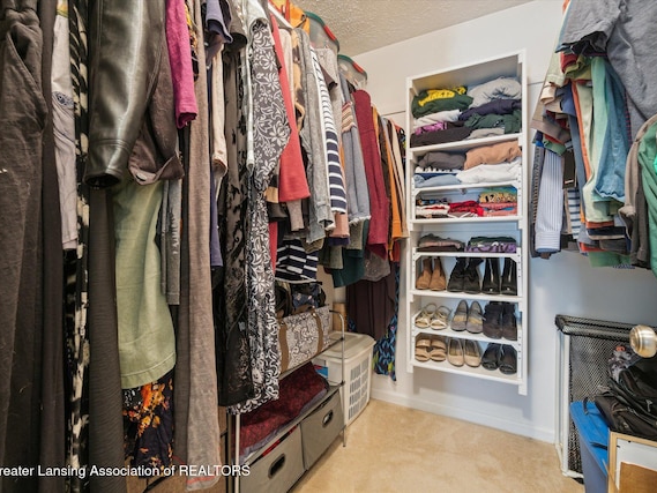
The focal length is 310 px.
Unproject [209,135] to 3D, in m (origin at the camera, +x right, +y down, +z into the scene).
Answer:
(-0.29, -0.27, 0.74)

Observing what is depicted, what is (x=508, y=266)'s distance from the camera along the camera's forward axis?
1716 mm

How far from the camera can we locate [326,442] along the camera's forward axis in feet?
4.75

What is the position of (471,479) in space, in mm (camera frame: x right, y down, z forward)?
(636, 1041, 1391)

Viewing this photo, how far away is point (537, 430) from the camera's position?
172 centimetres

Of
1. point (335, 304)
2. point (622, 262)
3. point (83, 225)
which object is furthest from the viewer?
point (335, 304)

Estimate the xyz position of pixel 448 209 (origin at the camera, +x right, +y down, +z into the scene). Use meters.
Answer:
(0.66, -0.21, 1.73)

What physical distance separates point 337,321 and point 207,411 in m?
1.45

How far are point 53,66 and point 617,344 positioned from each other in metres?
2.08

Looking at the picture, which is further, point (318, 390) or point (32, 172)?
point (318, 390)

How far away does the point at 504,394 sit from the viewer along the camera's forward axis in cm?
181

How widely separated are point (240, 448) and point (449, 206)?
1512 millimetres

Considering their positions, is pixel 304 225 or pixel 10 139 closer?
pixel 10 139

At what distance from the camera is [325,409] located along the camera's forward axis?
146cm

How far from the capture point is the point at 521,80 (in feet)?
5.27

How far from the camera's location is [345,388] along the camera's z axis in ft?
5.56

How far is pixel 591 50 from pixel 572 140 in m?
0.28

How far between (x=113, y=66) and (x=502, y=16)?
2106 mm

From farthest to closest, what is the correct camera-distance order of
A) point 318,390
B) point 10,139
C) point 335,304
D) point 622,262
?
point 335,304, point 318,390, point 622,262, point 10,139

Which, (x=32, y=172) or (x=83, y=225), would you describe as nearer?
(x=32, y=172)

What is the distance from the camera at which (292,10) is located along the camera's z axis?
1.28 meters

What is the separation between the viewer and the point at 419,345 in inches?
70.8

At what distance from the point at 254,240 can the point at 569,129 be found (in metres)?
1.10
